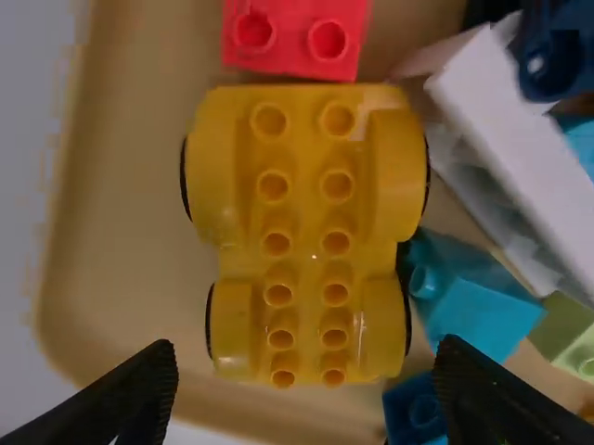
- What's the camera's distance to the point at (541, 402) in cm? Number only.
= 6.1
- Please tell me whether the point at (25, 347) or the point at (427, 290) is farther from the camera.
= point at (25, 347)
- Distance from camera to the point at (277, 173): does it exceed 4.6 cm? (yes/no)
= yes
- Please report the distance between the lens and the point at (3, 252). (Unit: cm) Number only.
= 12.9
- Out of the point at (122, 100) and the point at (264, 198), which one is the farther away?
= point at (122, 100)
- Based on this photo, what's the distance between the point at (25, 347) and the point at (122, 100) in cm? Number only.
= 11.2
